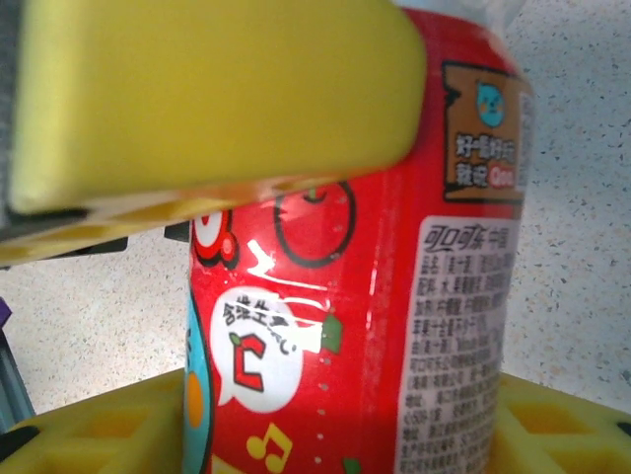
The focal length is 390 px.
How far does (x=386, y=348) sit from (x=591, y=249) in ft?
0.645

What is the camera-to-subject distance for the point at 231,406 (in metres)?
0.056

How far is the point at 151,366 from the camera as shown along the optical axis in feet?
1.072

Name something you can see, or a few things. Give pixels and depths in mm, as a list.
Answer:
- red-labelled bottle (394,296): 48 mm

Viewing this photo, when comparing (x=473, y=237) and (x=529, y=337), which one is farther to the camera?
(x=529, y=337)

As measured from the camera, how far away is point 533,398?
0.071 metres

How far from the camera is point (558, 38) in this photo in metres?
0.251

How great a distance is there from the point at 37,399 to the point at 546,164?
0.500m

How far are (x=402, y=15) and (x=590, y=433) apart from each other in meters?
0.067

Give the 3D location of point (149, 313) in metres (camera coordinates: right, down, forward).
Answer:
(-0.156, 0.067, 0.357)

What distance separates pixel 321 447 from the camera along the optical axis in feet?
0.166

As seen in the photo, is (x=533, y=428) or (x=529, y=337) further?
(x=529, y=337)

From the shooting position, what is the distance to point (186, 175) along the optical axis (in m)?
0.035

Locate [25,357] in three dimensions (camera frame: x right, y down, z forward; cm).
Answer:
(-33.7, 13.5, 44.1)

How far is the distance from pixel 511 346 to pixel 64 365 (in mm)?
417

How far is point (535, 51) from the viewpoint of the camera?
0.255 meters

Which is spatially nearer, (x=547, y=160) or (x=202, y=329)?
(x=202, y=329)

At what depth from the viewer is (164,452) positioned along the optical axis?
6.4 cm
